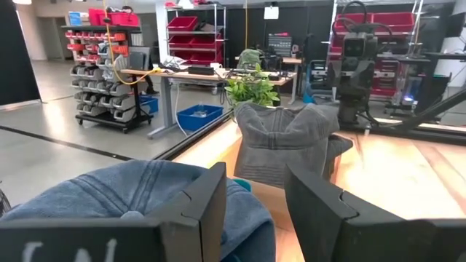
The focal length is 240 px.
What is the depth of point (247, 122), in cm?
42.0
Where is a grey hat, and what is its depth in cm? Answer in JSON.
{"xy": [287, 134], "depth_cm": 38.5}
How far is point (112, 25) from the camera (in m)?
2.549
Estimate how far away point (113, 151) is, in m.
2.569
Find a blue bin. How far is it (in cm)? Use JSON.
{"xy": [191, 122], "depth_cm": 297.7}
